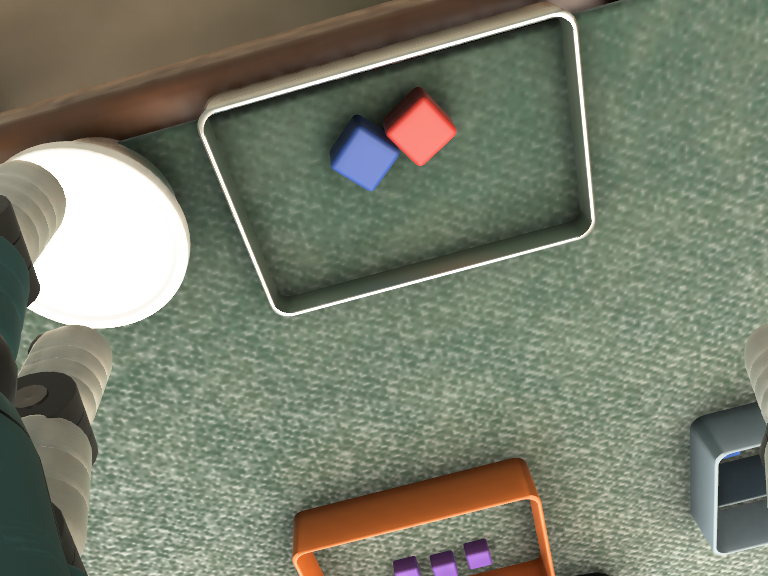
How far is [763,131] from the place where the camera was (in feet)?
1.194

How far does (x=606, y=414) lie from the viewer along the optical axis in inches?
18.19

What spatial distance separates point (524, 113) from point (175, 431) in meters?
0.283

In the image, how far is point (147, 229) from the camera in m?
0.319

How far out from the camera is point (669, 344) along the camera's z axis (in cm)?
43.5

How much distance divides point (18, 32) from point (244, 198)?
33.15 inches

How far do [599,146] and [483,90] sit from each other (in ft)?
0.234

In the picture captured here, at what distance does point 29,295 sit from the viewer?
0.367ft

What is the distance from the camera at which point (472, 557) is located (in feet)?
1.673

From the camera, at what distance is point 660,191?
1.237ft

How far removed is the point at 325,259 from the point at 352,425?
0.124m

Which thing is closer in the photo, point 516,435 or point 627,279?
point 627,279

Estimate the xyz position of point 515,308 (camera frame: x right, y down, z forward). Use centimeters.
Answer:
(7.8, 1.2, 40.9)

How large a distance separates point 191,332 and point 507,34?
234 mm

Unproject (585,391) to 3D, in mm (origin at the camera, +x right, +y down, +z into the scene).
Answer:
(132, 68, 449)

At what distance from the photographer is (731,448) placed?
1.456 feet

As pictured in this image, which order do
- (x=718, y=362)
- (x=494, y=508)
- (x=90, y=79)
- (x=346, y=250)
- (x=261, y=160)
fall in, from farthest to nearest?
(x=90, y=79)
(x=494, y=508)
(x=718, y=362)
(x=346, y=250)
(x=261, y=160)

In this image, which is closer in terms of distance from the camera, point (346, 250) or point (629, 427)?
point (346, 250)

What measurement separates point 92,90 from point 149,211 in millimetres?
90

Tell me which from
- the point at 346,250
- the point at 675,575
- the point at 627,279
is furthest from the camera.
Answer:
the point at 675,575

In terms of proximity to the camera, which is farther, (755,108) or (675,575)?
(675,575)

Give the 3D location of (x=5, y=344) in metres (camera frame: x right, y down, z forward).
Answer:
(-0.047, 0.007, 0.084)

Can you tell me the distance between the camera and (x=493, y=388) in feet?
1.444
